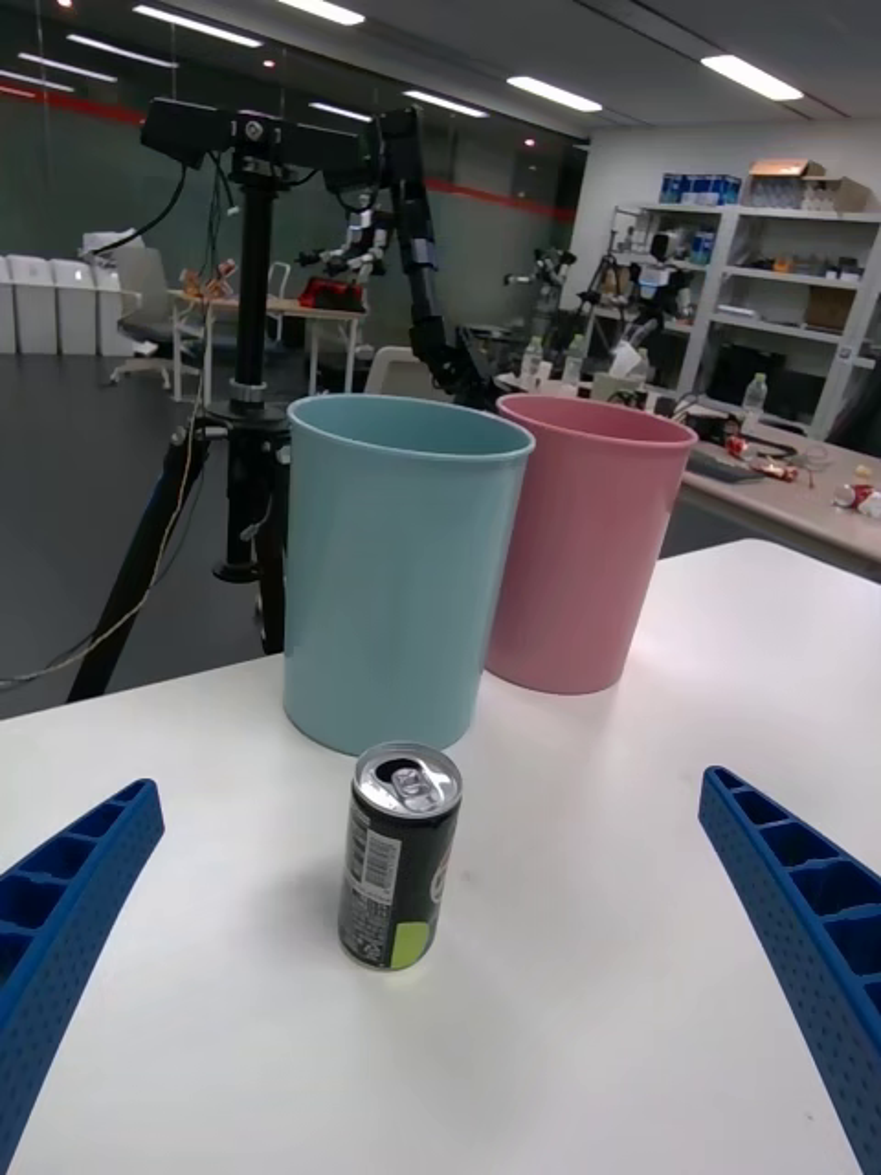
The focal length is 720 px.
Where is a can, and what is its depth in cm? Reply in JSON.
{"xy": [401, 854], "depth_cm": 32.5}
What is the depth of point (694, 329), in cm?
714.7
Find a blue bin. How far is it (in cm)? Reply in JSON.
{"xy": [395, 568], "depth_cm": 43.7}
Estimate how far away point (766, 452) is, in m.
2.21
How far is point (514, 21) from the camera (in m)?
5.38
